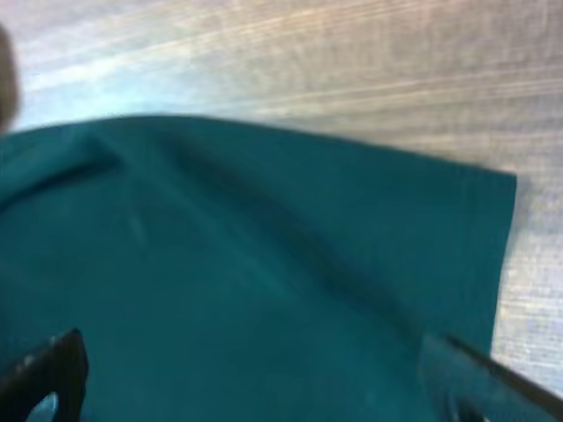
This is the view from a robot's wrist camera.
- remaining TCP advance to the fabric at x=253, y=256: 90 millimetres
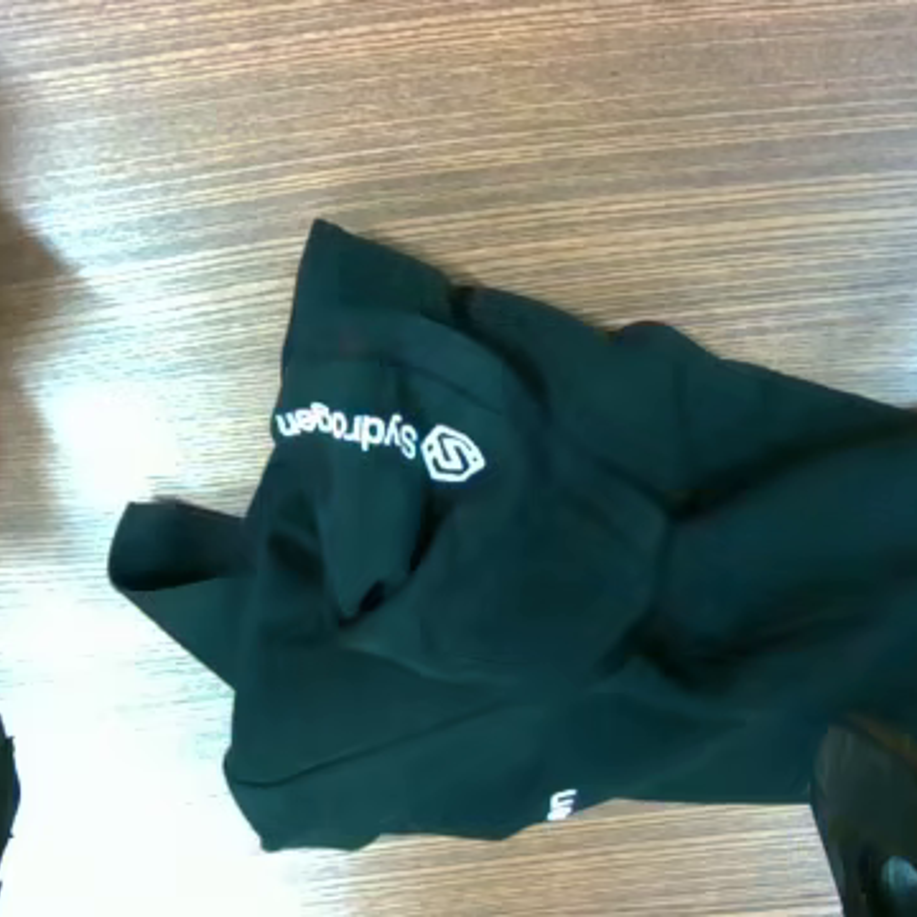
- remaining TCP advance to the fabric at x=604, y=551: 171 millimetres
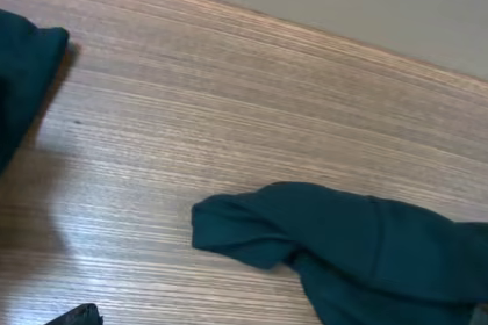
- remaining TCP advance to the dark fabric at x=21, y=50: 211 millimetres
